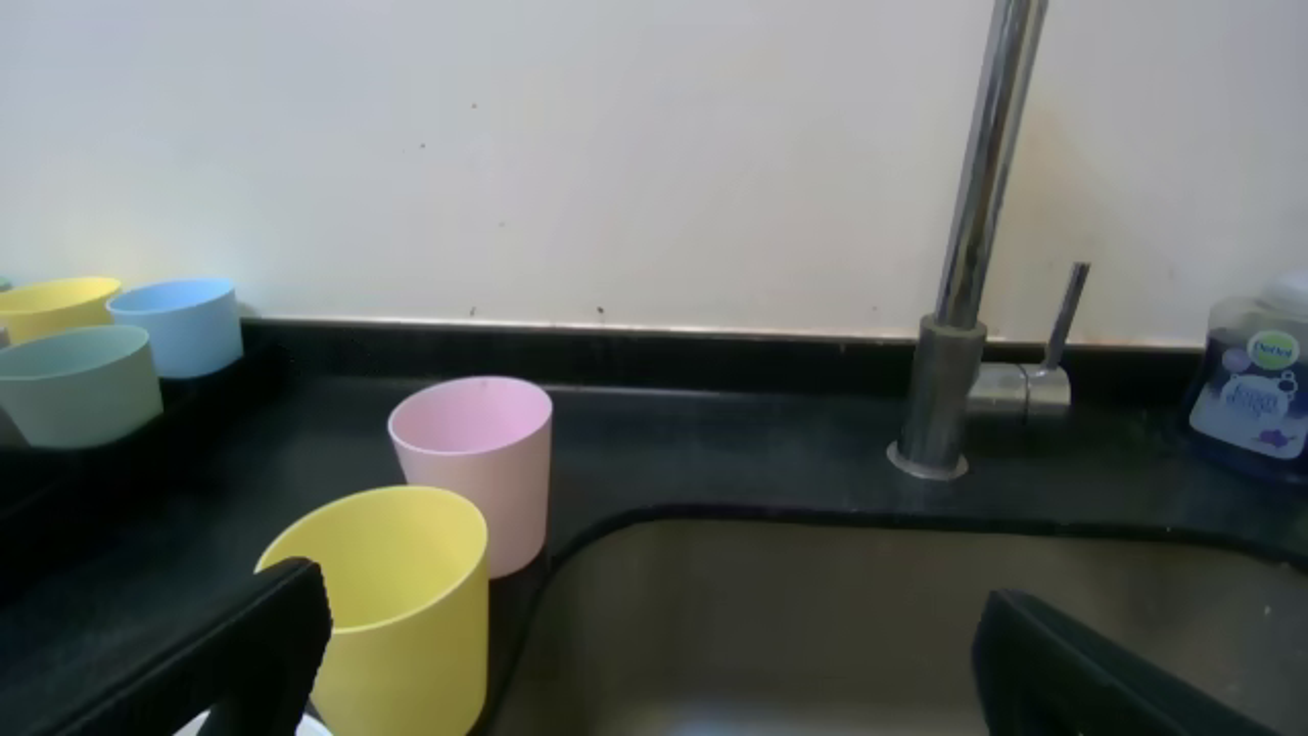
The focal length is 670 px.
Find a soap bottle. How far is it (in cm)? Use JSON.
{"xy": [1251, 389], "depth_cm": 40.7}
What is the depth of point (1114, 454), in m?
0.431
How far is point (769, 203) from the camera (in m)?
0.460
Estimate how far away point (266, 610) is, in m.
0.084
